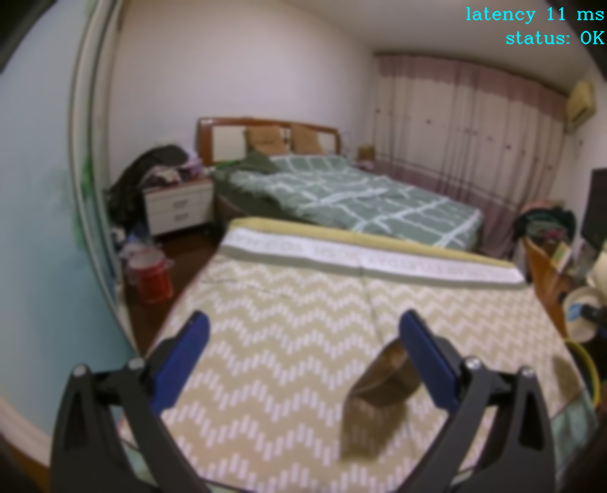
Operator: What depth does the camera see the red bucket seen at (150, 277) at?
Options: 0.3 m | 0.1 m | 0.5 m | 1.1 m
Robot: 1.1 m
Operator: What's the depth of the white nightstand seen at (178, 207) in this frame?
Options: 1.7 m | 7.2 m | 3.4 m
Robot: 1.7 m
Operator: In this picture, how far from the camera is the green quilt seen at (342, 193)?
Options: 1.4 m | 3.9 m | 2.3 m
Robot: 1.4 m
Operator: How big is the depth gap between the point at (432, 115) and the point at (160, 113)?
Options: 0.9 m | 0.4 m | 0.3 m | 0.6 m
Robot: 0.9 m
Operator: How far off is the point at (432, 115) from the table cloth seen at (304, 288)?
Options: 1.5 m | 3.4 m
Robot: 3.4 m
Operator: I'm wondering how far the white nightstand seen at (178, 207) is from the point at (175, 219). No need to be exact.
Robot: 0.1 m
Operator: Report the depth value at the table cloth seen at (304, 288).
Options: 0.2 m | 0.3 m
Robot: 0.3 m
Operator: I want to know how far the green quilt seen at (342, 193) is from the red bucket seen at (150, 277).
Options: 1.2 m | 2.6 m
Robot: 1.2 m
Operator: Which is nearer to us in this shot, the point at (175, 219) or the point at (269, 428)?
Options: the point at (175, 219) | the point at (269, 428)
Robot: the point at (269, 428)
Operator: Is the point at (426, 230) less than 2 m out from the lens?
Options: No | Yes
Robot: Yes
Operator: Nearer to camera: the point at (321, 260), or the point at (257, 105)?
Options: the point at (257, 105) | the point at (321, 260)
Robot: the point at (321, 260)
